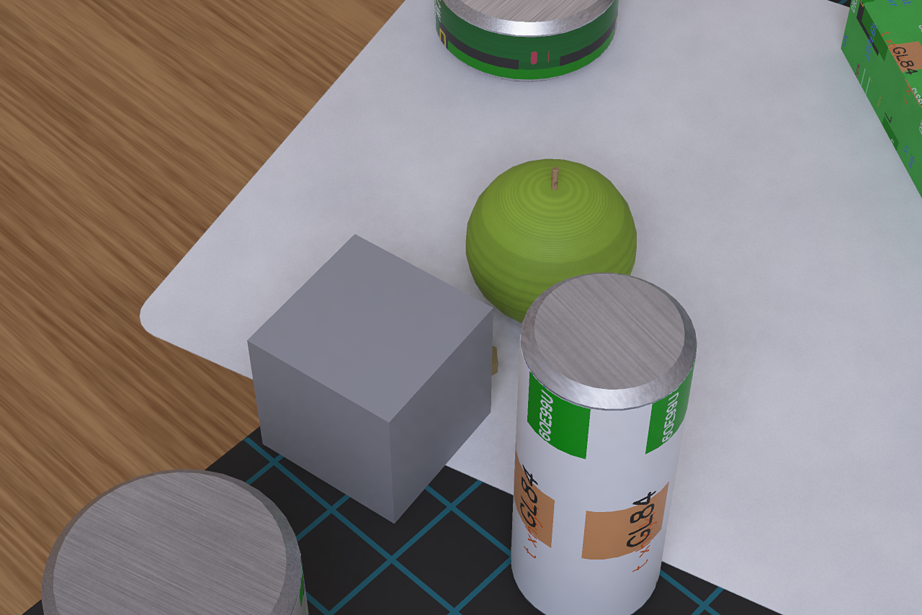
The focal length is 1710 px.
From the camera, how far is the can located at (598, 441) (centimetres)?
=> 51.1 cm
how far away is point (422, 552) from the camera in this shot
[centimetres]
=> 61.9 cm
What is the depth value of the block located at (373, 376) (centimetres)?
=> 59.2 cm
